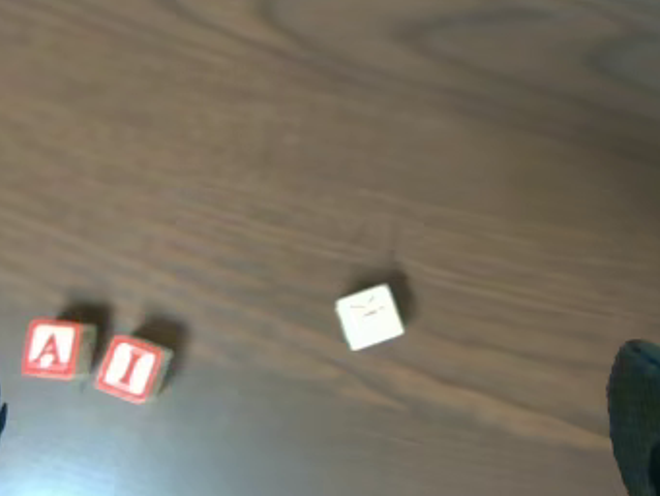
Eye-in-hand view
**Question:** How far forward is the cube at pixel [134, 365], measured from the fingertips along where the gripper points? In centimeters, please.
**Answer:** 20.6

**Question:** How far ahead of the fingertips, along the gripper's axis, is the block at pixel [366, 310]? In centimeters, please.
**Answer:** 22.4

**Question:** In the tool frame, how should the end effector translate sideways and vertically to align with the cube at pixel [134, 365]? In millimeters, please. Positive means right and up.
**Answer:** -93, -184

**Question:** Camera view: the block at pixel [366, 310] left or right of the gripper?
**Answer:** right

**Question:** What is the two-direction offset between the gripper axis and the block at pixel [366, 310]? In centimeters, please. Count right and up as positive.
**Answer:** 4.1, -15.9

